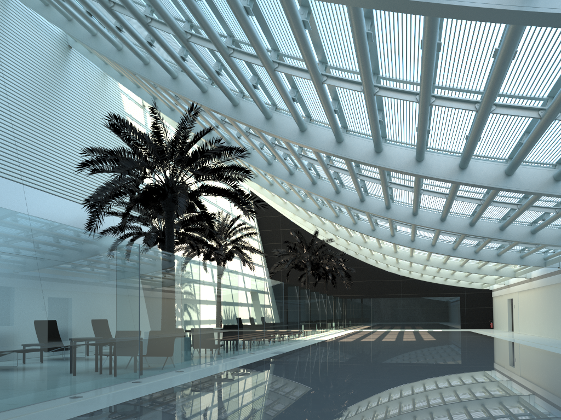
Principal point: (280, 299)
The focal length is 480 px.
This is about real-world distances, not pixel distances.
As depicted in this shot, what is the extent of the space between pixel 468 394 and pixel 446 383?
47.6 inches

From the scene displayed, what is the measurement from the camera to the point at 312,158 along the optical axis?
577 inches

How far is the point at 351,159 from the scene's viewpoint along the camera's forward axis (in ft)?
36.8

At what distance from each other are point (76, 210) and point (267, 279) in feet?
25.6

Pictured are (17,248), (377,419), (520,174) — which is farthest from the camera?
(520,174)

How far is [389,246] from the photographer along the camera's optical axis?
28801 millimetres

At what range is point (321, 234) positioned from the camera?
118 feet

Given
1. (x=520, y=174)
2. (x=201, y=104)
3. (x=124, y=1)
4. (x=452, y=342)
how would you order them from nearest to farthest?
(x=124, y=1) → (x=520, y=174) → (x=201, y=104) → (x=452, y=342)

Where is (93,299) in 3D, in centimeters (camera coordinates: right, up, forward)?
(-312, -1, 799)

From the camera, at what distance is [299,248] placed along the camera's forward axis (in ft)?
102

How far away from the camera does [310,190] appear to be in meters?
17.7

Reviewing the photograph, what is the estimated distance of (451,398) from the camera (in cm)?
710

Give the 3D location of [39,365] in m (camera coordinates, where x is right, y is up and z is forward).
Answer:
(-3.42, -0.94, 6.78)

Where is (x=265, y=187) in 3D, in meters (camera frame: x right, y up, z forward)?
(-0.77, 5.71, 24.54)

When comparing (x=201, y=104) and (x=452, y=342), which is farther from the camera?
(x=452, y=342)

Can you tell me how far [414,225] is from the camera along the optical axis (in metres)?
18.6

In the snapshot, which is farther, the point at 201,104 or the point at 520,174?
the point at 201,104

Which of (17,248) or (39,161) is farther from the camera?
(39,161)

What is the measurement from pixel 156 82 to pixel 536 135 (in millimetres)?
9329

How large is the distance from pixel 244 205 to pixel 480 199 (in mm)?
6648

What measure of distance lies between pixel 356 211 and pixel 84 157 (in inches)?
455

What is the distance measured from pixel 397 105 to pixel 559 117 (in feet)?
9.28

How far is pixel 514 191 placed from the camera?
10.4m
